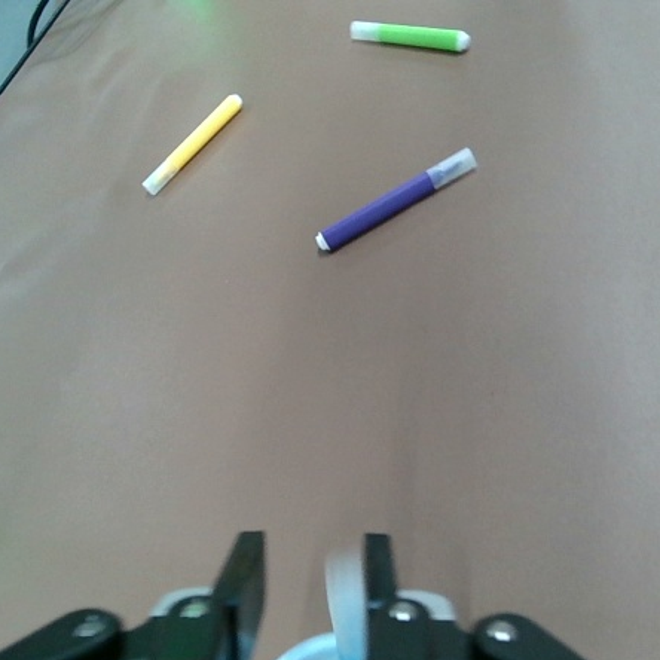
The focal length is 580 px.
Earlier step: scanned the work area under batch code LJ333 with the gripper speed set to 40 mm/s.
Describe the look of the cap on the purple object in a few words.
Translucent and whitish
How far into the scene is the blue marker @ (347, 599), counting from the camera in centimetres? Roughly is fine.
31 cm.
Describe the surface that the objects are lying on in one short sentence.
The objects are lying on a plain brownish surface.
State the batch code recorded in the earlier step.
Batch code LJ333
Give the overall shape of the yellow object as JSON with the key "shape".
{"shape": "cylinder"}
